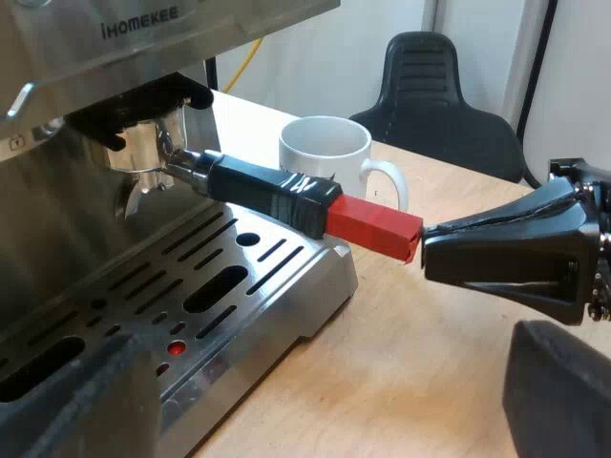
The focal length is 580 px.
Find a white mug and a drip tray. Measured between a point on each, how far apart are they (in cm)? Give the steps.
White mug: pixel (327, 147), depth ≈ 54.3 cm
Drip tray: pixel (225, 291), depth ≈ 40.6 cm
Offset across the image ≈ 14.5 cm
Depth offset = 54.3 - 40.6 = 13.7 cm
Total distance = sqrt(offset across the image^2 + depth offset^2) = sqrt(14.5^2 + 13.7^2) = 19.9 cm
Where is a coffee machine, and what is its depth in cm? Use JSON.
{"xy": [154, 296], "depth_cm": 38.5}
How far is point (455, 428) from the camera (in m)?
0.376
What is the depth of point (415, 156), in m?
0.681
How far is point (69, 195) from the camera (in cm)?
36.1
